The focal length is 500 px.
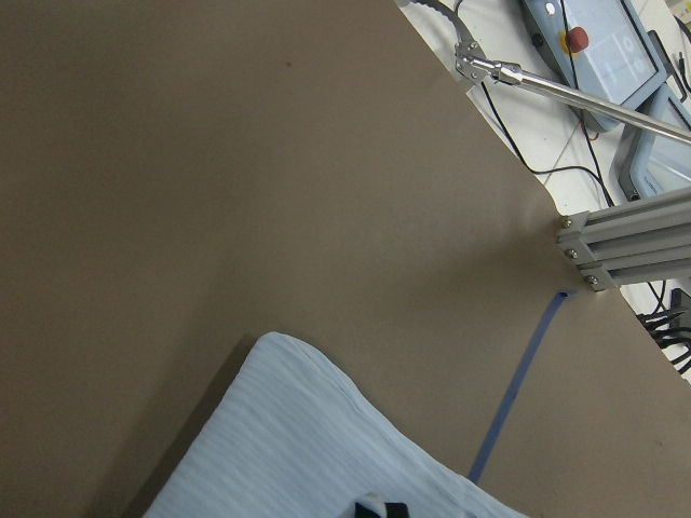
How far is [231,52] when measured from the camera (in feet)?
0.996

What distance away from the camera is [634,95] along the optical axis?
2.271 ft

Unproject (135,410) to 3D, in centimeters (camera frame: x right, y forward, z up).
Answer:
(-10.2, 24.3, -7.2)

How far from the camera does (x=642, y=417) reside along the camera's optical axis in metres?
0.457

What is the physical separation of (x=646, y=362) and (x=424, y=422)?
0.273 m

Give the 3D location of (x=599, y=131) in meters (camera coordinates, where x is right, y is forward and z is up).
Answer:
(0.334, 0.661, 0.173)

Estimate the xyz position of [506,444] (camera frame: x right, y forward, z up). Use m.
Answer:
(0.117, 0.364, -0.132)

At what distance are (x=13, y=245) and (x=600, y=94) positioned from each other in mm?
674

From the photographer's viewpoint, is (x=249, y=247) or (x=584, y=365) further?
(x=584, y=365)

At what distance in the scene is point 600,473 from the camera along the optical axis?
41.4 centimetres

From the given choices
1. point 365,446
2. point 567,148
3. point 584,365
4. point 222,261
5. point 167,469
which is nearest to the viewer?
point 167,469

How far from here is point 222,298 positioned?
27.5 centimetres

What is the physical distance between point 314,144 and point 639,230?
0.248 m

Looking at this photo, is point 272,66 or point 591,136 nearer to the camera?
point 272,66

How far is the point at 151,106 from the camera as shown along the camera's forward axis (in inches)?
10.76

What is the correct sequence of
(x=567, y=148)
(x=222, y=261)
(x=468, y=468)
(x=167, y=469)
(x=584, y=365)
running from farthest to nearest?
1. (x=567, y=148)
2. (x=584, y=365)
3. (x=468, y=468)
4. (x=222, y=261)
5. (x=167, y=469)

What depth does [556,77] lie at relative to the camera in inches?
25.49

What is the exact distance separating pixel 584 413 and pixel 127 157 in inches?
15.40

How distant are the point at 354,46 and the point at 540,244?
0.218m

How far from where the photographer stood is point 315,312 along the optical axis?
0.303 meters

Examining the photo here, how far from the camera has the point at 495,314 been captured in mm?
381

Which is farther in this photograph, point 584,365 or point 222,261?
point 584,365

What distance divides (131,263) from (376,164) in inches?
6.82
